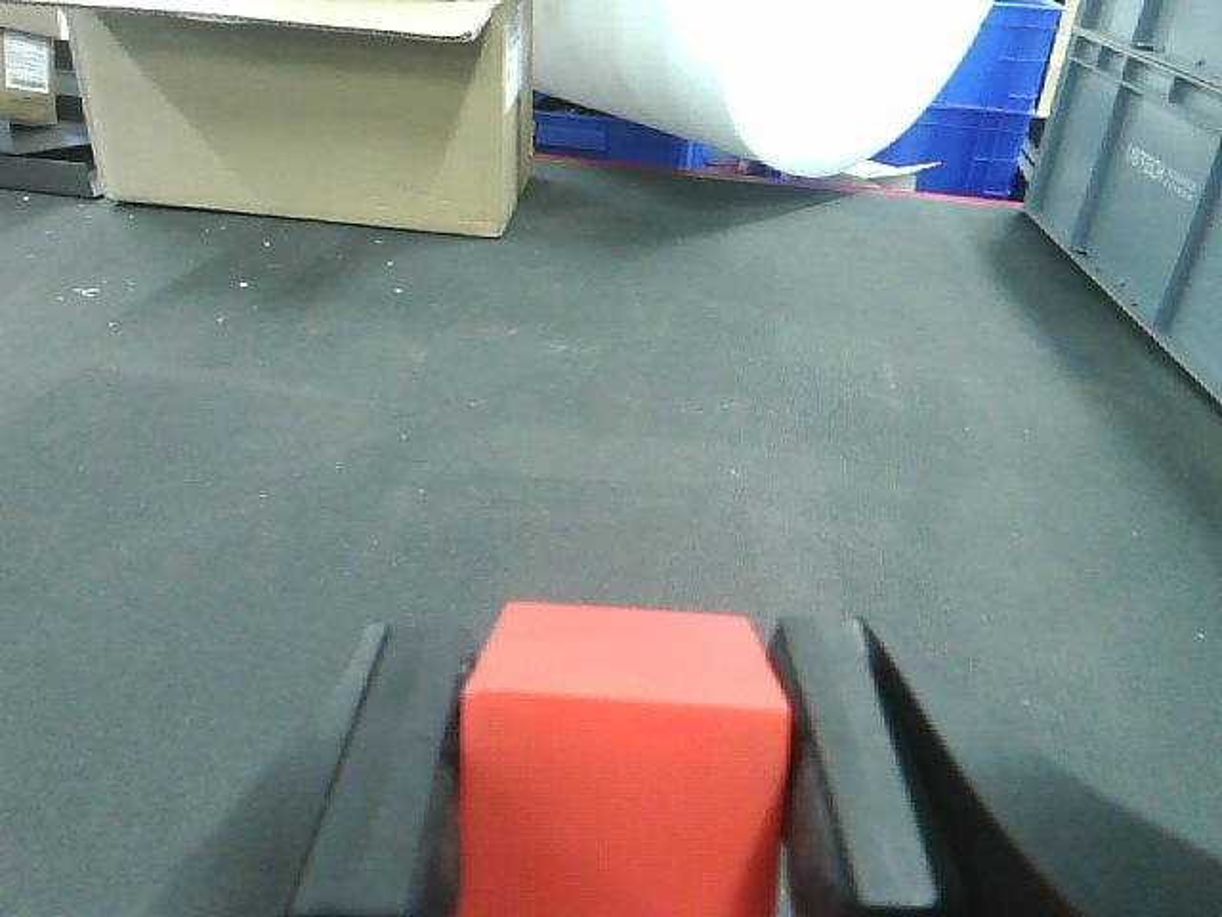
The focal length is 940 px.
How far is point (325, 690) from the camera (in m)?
0.478
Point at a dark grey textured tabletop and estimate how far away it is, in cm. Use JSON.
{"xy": [631, 423], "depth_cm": 73.0}
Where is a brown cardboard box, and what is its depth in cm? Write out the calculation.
Position in the image: (308, 125)
Endpoints: (86, 118), (531, 118)
Apparent size = 531 − 86 = 445 px
Real size ≈ 48.0 cm
Distance from the camera = focal length × real size ÷ apparent size = 940 × 48.0 ÷ 445 = 101.4 cm
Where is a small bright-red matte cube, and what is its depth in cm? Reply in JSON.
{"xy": [625, 774], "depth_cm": 9.5}
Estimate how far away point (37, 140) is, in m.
1.139
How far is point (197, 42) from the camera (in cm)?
97.8
